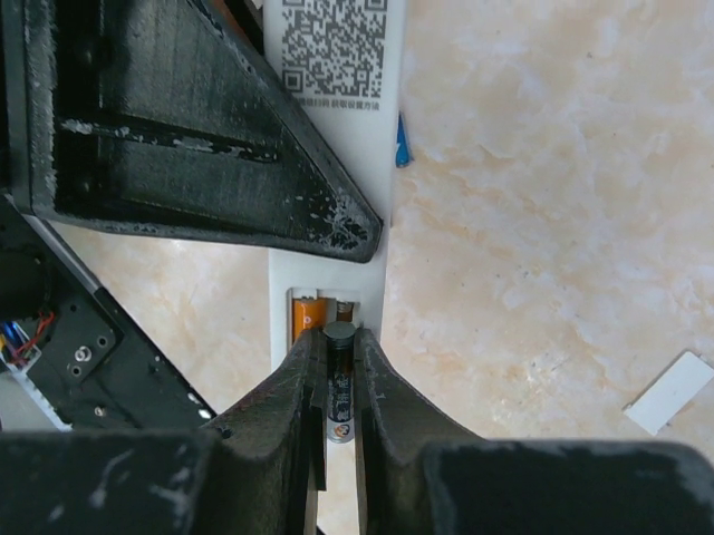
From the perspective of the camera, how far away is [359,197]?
125 mm

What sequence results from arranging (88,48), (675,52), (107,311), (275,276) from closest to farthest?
(88,48), (275,276), (675,52), (107,311)

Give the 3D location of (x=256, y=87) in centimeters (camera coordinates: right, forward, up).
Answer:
(-2.4, 11.2, 4.2)

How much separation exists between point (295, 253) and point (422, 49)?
0.271m

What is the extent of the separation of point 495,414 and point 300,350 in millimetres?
286

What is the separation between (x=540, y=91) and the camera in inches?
13.31

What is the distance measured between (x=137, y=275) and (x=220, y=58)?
34.8 cm

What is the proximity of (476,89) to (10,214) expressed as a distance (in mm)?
413

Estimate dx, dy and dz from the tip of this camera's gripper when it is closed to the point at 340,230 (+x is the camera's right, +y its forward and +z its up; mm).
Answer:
(1, -22, 31)

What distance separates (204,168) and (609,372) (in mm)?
329

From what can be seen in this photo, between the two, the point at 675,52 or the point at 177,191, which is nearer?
the point at 177,191

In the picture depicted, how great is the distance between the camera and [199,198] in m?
0.123

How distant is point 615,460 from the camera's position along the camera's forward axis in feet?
0.107

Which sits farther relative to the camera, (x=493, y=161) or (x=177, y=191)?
(x=493, y=161)

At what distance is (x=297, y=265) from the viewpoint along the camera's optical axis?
141 mm

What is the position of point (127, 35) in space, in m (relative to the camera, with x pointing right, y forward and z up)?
(-0.052, 0.108, 0.053)

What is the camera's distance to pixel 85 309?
0.418 meters

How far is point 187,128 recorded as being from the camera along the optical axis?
0.117m

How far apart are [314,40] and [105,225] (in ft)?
0.220

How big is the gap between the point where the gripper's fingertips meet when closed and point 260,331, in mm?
260

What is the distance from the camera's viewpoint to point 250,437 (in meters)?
0.069

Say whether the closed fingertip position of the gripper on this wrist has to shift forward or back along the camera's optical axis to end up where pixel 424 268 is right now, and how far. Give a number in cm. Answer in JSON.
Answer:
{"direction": "forward", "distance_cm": 21.6}

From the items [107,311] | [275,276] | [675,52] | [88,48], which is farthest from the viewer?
[107,311]

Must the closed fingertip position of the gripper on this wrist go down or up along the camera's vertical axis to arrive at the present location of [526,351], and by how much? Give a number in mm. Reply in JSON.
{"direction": "down", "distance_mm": 41}

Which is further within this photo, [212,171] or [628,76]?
[628,76]

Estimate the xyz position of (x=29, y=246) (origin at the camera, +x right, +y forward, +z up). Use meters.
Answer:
(-0.292, 0.423, 0.018)

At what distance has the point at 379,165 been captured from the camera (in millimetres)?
128
